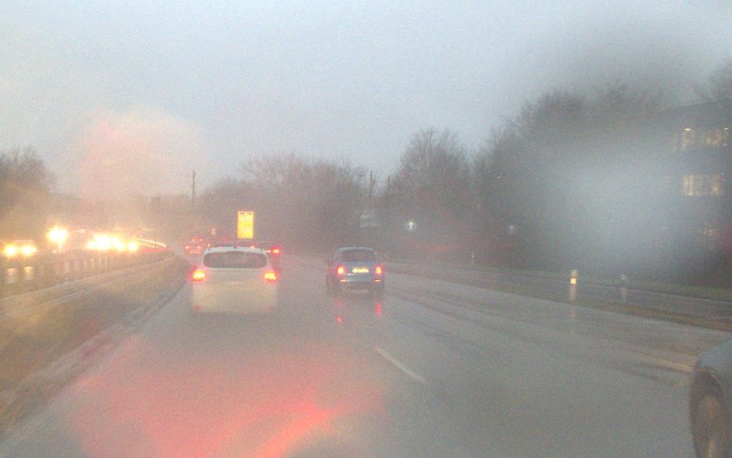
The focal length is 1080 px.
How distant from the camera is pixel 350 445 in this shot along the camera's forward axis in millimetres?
8513

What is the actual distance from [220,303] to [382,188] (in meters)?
44.7

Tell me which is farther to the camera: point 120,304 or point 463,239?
point 463,239

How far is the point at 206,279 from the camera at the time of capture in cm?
1935

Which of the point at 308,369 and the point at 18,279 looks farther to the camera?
the point at 308,369

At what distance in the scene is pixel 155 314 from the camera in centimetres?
1909

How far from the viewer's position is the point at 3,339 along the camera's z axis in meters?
15.1

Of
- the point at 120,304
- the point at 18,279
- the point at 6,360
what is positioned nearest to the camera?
the point at 6,360

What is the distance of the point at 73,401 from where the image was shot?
10.6m

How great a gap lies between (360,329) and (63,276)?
13.9 metres

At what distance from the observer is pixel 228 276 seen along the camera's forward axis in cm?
1930

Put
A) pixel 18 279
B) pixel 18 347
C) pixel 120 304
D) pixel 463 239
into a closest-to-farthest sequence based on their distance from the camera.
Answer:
pixel 18 347, pixel 18 279, pixel 120 304, pixel 463 239

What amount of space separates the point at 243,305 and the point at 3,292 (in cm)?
511

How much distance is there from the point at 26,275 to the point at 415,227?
47.9m

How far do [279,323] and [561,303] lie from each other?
15.5 metres

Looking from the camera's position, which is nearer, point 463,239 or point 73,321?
point 73,321

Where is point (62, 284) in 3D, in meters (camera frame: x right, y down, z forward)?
(-5.86, 1.01, 20.47)

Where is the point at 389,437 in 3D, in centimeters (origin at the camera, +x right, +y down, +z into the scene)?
(19, 164, 894)

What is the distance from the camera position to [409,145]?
63.4 metres

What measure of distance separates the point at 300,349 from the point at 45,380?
7.98 m

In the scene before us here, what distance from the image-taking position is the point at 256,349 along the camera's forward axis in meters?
19.3

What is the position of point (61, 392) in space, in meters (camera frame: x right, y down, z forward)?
(-3.25, 1.66, 11.28)

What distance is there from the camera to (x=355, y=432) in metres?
9.14
